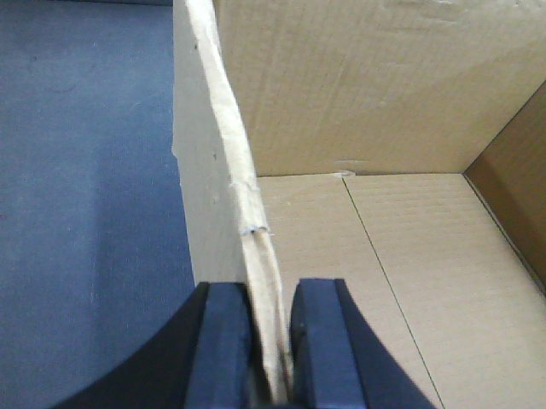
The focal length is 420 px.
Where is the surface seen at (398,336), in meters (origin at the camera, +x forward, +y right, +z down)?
(0.304, 0.097, 0.108)

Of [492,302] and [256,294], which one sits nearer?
[256,294]

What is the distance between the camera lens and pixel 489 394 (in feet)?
0.96

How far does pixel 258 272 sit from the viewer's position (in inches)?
3.72

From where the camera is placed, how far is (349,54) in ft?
0.94

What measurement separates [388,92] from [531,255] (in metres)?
0.20

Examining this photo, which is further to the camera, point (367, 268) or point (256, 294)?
point (367, 268)

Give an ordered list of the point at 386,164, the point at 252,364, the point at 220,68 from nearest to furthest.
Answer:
the point at 252,364, the point at 220,68, the point at 386,164

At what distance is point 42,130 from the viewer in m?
0.59

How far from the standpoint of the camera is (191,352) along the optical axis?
0.251ft

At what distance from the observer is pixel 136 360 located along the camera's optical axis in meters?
0.07

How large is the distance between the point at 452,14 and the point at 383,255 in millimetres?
185

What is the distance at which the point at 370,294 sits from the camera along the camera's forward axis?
321mm

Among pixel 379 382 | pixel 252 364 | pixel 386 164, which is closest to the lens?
pixel 379 382

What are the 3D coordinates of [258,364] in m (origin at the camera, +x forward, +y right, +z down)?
(0.090, -0.001, 0.038)

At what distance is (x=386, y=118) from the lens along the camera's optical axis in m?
0.34

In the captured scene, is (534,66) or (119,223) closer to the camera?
(534,66)

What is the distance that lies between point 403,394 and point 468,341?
29.3 cm

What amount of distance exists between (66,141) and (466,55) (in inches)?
20.05

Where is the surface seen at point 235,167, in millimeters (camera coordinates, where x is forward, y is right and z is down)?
(108, -7, -5)

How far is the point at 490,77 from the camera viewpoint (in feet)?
1.09

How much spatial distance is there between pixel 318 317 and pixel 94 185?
513 mm

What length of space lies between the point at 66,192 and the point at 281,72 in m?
0.37
